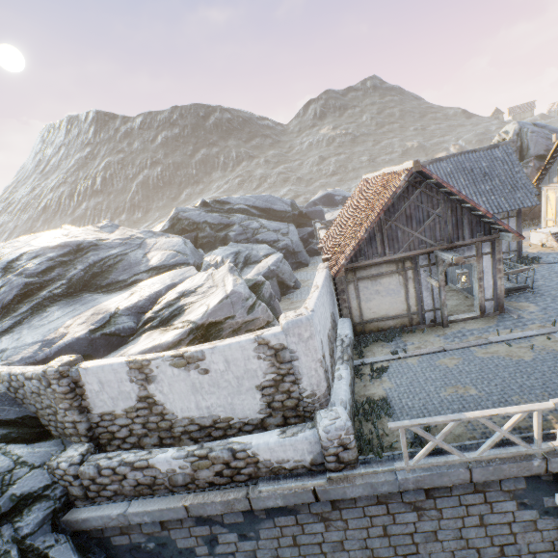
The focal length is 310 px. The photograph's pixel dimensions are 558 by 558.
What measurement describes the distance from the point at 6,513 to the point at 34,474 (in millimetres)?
798

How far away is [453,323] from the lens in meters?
11.6

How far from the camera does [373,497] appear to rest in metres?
6.54

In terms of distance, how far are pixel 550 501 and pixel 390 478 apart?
10.9 ft

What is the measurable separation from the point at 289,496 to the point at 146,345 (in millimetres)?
6620

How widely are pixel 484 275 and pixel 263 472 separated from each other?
32.6 feet

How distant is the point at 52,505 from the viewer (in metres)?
7.02

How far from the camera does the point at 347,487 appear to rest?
631cm

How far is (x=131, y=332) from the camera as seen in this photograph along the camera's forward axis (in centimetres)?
1236

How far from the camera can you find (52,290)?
15.3 metres

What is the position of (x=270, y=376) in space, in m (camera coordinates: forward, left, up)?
(7.22, 0.20, -2.29)

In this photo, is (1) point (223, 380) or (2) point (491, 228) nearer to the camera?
(1) point (223, 380)

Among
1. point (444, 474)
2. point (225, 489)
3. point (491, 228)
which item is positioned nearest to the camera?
point (444, 474)

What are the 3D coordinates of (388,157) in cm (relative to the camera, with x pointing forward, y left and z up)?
(7645, -2723, 2999)

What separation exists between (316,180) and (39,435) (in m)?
71.8

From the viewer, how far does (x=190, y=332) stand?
10494 millimetres

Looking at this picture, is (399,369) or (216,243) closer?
(399,369)

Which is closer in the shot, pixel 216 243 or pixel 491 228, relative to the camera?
pixel 491 228

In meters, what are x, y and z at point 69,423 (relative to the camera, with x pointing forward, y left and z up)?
(7.82, 5.30, -3.67)

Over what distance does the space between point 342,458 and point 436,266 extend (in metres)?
7.54

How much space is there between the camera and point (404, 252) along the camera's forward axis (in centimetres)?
1079

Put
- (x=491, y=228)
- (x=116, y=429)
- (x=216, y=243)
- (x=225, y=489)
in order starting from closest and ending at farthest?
1. (x=225, y=489)
2. (x=116, y=429)
3. (x=491, y=228)
4. (x=216, y=243)

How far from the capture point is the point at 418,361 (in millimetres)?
9747
